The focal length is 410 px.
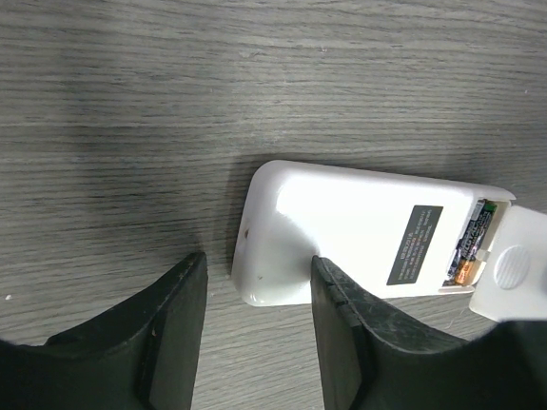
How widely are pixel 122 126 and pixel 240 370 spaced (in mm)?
118

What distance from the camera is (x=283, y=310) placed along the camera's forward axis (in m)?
0.178

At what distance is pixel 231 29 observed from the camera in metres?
0.124

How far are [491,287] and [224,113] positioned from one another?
12.9cm

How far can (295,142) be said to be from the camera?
0.149m

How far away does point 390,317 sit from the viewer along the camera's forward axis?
0.088 m

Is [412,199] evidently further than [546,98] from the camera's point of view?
No

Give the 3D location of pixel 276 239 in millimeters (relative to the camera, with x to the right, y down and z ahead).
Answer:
(1, 12, 138)

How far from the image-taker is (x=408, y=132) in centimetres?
17.0

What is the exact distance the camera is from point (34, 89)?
0.352ft

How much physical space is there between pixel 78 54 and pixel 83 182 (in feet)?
0.118

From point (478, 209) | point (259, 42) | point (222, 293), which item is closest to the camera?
point (259, 42)

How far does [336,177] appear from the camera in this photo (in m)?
0.141

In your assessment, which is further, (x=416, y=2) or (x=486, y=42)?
(x=486, y=42)

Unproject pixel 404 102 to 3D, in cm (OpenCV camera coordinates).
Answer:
(5.2, -4.0, 16.3)

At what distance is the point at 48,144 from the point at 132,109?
0.99 inches

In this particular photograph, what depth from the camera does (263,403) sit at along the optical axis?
0.197 m

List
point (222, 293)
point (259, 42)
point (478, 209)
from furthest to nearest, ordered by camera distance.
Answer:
point (478, 209) > point (222, 293) > point (259, 42)

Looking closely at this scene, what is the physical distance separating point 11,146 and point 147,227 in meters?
0.046

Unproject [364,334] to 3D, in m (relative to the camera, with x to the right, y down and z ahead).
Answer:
(0.017, 0.024, 0.076)

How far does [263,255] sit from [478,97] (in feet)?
0.392

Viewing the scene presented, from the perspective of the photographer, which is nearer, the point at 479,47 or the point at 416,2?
the point at 416,2

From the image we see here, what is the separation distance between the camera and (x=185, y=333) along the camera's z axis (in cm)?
10.7
